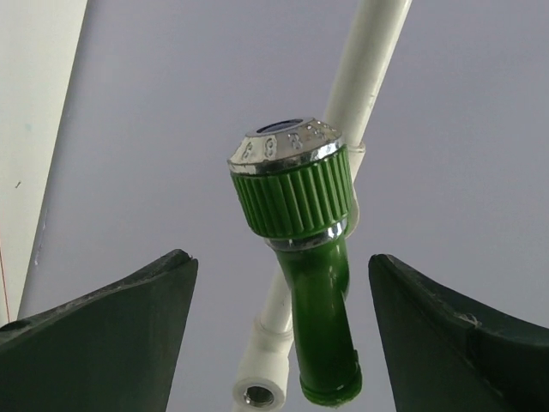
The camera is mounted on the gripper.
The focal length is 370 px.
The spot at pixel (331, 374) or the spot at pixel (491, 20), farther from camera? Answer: the spot at pixel (491, 20)
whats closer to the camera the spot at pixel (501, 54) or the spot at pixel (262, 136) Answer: the spot at pixel (262, 136)
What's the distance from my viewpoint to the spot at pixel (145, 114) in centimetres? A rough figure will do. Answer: ~62 cm
